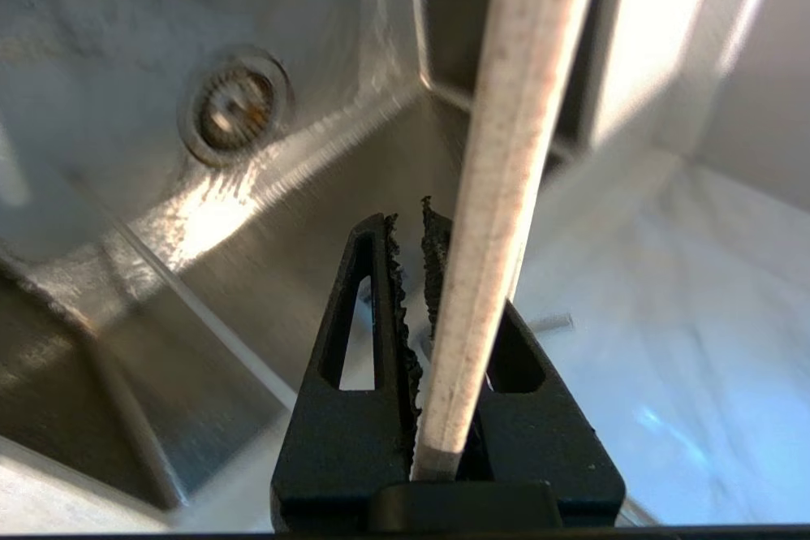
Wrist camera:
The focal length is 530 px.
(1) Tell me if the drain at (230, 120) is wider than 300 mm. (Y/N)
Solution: N
